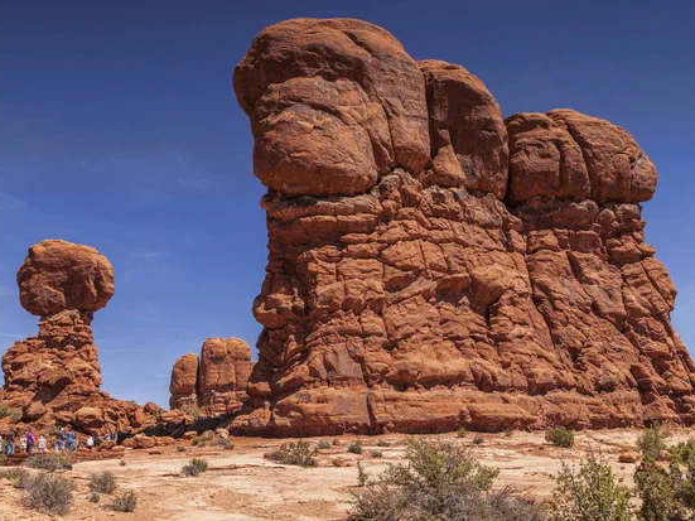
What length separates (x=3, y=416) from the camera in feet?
102

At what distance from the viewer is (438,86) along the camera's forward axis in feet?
83.1

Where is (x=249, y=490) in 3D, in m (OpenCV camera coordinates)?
(-1.80, 4.21, 11.52)

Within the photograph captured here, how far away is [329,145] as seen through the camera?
69.5ft

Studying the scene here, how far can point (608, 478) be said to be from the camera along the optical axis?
700cm

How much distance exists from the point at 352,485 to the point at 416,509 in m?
3.37

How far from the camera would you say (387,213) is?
72.8ft

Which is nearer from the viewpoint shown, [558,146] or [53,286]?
[558,146]

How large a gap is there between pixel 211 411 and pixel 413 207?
34542mm

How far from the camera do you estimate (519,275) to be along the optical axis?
24906 millimetres

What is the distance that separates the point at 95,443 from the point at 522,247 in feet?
66.1

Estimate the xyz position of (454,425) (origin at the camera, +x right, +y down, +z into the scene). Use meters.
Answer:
(3.34, 5.15, 19.67)

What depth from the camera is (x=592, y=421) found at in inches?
916

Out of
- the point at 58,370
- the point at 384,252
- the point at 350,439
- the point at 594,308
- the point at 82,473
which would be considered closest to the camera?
the point at 82,473

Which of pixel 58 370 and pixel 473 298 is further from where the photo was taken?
pixel 58 370

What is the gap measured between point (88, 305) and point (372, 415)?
934 inches

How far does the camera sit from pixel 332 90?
22.2 meters

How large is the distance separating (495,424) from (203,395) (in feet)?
125

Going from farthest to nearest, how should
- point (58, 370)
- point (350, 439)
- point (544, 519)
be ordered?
point (58, 370), point (350, 439), point (544, 519)

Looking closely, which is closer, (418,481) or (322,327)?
(418,481)

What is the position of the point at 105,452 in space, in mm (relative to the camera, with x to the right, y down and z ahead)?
(-7474, 5917, 19371)

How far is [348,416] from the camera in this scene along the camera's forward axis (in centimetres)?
1881

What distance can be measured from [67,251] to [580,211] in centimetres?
2778
